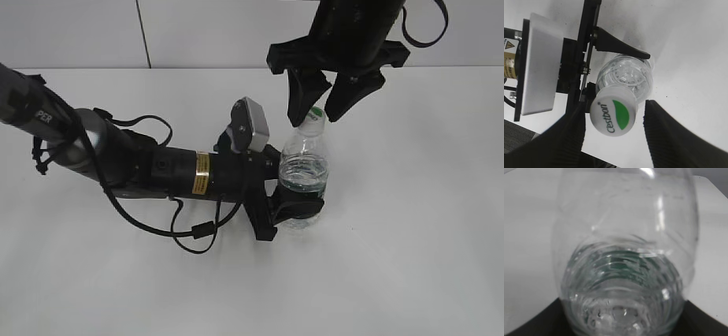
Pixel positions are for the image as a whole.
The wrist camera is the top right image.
Prompt: Give me the depth of the cap at (613, 116).
a: 72 mm
b: 106 mm
Response: b: 106 mm

